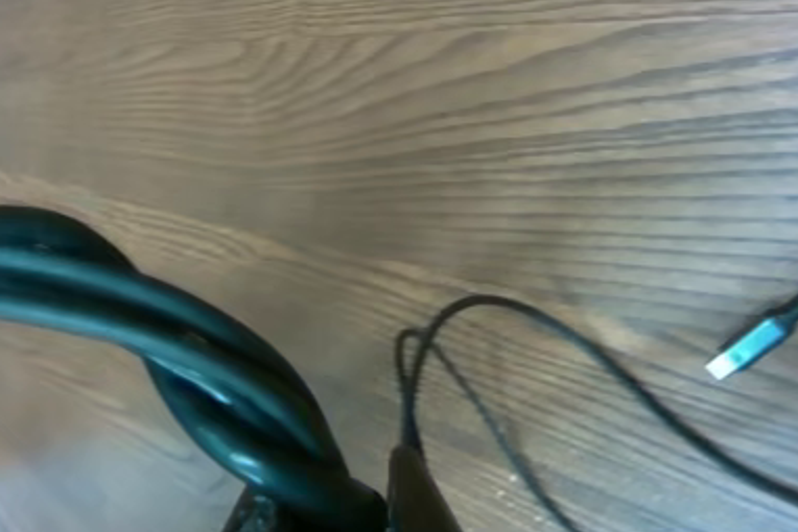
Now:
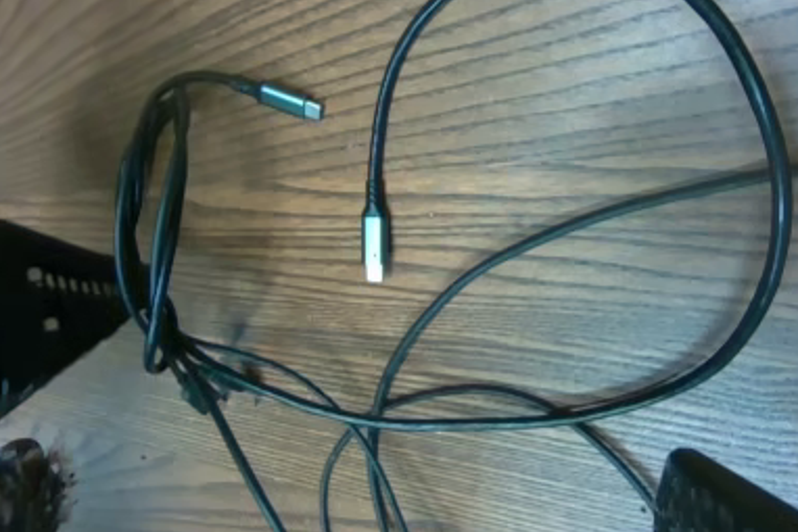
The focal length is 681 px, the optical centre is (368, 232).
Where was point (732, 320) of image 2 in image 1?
out of view
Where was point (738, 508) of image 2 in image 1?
on the gripper
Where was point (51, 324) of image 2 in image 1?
moved
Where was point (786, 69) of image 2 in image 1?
out of view
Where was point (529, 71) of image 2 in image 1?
out of view
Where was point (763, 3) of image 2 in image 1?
out of view
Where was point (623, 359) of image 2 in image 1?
out of view
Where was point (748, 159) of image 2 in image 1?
out of view
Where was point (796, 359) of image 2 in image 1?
out of view
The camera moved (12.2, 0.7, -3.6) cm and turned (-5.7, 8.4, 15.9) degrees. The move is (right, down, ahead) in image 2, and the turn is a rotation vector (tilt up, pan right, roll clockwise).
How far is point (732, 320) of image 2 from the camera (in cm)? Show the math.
In image 1: out of view, so can't triangulate
Depth by eye ≈ 22.8 cm
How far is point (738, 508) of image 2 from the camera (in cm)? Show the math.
In image 1: it moves with the camera, so can't triangulate
Depth by eye ≈ 7.6 cm
